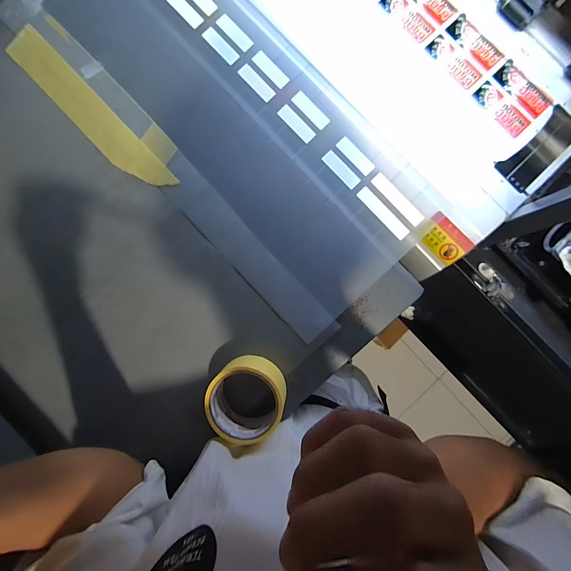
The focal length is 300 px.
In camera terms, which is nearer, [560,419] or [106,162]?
[106,162]

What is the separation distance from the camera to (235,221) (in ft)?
1.279

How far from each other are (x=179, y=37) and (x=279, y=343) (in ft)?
1.354

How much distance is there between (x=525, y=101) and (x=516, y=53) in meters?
0.066

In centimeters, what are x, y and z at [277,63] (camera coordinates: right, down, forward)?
(-1.0, -28.0, 38.5)

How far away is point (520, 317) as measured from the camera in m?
0.436

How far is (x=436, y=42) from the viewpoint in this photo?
38.4 centimetres

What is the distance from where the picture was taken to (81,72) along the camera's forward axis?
0.399 meters

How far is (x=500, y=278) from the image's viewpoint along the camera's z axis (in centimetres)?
44.5

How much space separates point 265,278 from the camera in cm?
38.9

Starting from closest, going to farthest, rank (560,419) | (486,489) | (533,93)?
(486,489), (533,93), (560,419)

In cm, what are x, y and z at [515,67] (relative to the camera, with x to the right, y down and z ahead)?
(29.2, -27.6, 38.6)

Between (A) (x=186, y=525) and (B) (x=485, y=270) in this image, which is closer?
(A) (x=186, y=525)

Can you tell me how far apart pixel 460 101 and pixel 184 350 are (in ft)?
1.546

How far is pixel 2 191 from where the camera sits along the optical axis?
42.1 cm

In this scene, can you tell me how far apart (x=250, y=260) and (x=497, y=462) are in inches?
12.98

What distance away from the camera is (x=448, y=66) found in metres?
0.383

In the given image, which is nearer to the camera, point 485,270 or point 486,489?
point 486,489

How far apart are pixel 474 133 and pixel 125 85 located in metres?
0.450

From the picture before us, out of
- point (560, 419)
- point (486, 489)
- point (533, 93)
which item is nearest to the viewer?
point (486, 489)

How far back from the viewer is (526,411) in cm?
53.3

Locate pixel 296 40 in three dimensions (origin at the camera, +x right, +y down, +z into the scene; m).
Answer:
(0.014, -0.308, 0.384)

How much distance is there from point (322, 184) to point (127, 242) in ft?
0.868
